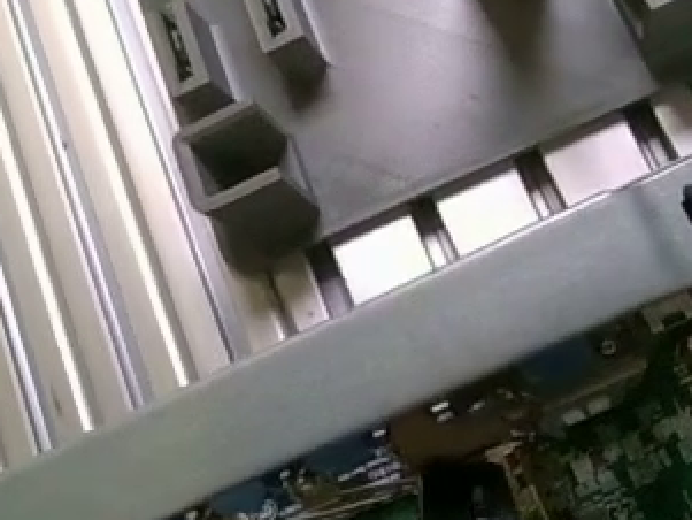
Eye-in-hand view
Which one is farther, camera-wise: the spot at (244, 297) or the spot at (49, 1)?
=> spot at (49, 1)
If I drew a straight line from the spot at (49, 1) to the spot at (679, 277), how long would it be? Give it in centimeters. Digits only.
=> 32.2
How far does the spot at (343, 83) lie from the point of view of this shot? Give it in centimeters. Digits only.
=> 32.2
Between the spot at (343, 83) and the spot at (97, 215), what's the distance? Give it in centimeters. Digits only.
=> 10.6
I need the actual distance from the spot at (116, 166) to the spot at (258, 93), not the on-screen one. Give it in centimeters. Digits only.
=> 6.4
